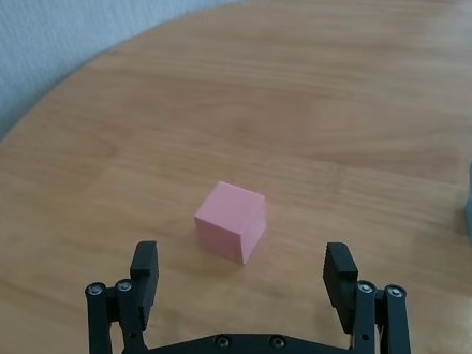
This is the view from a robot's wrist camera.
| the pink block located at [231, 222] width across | 4.1 cm |
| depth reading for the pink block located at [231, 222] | 22.9 cm |
